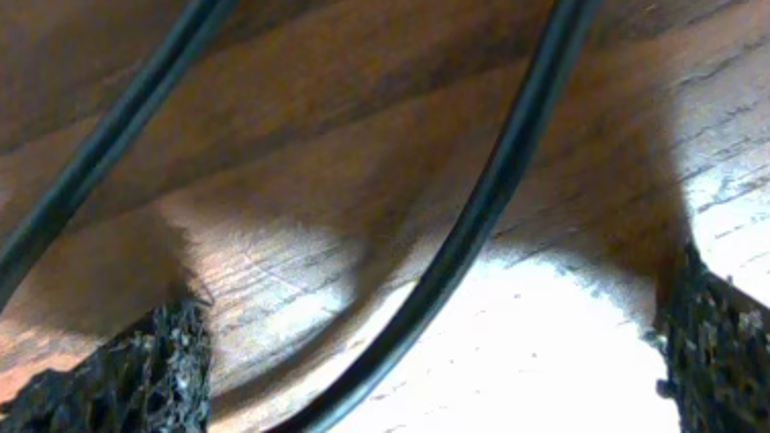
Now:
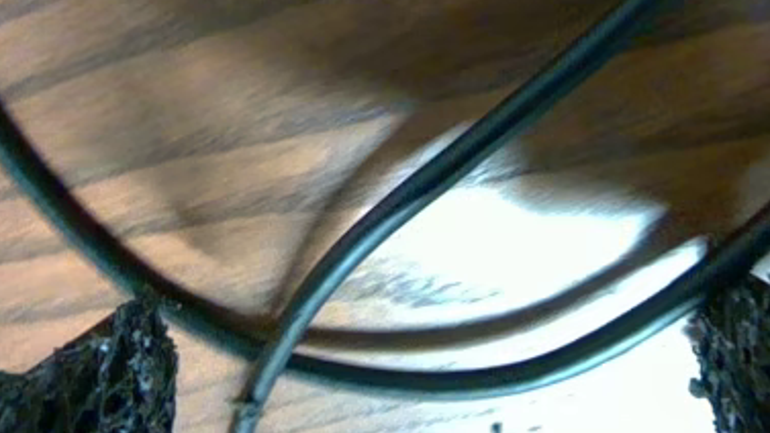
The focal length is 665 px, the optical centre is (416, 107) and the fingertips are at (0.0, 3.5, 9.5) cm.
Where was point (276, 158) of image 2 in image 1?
out of view
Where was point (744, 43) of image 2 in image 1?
[332, 23]
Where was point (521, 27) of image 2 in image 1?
[107, 45]
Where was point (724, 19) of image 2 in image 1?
[306, 2]
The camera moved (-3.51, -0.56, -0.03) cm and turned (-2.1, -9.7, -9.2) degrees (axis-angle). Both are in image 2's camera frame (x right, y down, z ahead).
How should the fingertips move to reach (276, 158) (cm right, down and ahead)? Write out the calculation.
In image 1: out of view, so can't triangulate
Depth by eye ≈ 10.2 cm
Right of the camera = (x - centre x) * depth / focal length = (276 - 416) * 10.2 / 665 = -2.1 cm
Down from the camera = (y - centre y) * depth / focal length = (158 - 107) * 10.2 / 665 = 0.8 cm
From the fingertips = (right, down, depth) - fingertips = (-2.1, 0.8, 10.2) - (0.0, 3.5, 9.5) = (-2.1, -2.7, 0.7) cm
Between the fingers? no
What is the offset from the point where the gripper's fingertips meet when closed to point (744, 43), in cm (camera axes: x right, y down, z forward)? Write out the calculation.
In image 1: (332, 23)
Lens distortion: small
With the camera's turn undone = (332, 23) rotated by (2.1, 9.7, 9.2) degrees = (461, -5)
Shift in x = 461 - 744 = -283 px
Pixels from centre = 461 - 416 = 45 px
Depth = (focal length * move right - pixels from centre * move ahead) / shift = (665 * (-3.51) - 45 * (-0.03)) / (-283) = (-2334.15 - (-1.35)) / (-283) = -2332.8 / (-283) = 8.2 cm
Right of the camera = (x - centre x) * depth / focal length = (744 - 416) * 8.2 / 665 = 4.0 cm
Down from the camera = (y - centre y) * depth / focal length = (43 - 107) * 8.2 / 665 = -0.8 cm
From the fingertips = (right, down, depth) - fingertips = (4.0, -0.8, 8.2) - (0.0, 3.5, 9.5) = (4.0, -4.3, -1.3) cm
Between the fingers? no
